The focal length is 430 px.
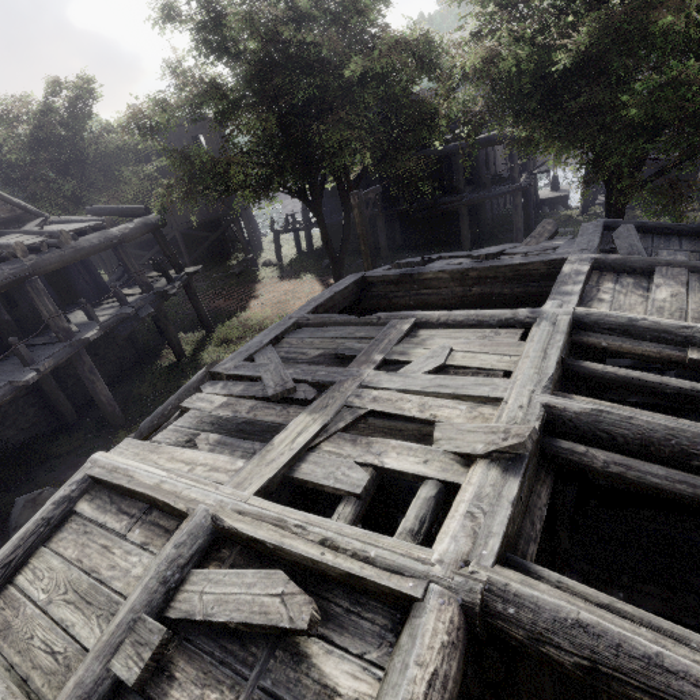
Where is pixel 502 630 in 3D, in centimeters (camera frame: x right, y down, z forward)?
(95, 177, 273)

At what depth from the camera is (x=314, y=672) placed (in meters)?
2.74

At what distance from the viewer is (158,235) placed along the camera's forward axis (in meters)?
16.5

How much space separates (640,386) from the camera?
5106 mm

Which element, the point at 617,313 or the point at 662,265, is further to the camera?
the point at 662,265

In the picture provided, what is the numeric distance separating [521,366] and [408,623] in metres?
3.29

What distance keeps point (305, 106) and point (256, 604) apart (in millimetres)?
14958

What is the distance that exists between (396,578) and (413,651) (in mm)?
464

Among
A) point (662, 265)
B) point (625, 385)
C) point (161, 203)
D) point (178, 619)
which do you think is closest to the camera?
point (178, 619)

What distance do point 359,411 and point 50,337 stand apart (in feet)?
35.6

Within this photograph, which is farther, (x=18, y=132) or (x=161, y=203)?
(x=18, y=132)

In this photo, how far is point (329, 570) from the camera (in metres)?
3.14

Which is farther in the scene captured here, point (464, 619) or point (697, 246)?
point (697, 246)

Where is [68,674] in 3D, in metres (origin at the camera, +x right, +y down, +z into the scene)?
(-2.20, 2.54, 3.11)

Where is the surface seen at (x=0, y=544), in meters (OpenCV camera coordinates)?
(-7.38, 4.10, 8.43)

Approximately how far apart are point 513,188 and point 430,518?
20048mm

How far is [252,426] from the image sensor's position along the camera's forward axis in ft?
17.7

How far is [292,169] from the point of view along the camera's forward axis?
642 inches

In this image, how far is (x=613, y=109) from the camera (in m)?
10.4

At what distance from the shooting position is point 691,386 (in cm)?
493

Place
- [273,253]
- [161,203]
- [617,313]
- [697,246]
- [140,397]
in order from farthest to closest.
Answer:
1. [273,253]
2. [161,203]
3. [140,397]
4. [697,246]
5. [617,313]

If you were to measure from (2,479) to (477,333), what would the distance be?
39.8 feet

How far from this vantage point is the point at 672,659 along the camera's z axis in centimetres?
242
